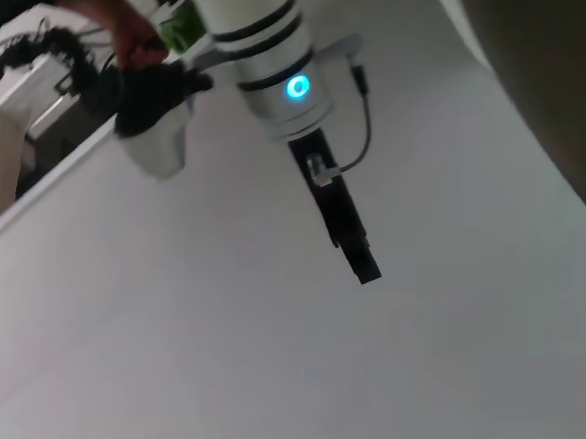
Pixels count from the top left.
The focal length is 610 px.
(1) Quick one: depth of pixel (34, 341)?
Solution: 87.5 centimeters.
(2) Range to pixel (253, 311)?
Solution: 72.3 centimeters.
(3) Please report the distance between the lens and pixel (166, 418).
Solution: 72.3 centimeters.
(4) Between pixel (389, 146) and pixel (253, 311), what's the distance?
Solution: 25.0 centimeters.
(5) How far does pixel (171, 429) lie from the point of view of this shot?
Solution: 71.5 centimeters.
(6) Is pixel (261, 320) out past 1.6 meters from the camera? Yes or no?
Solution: No.
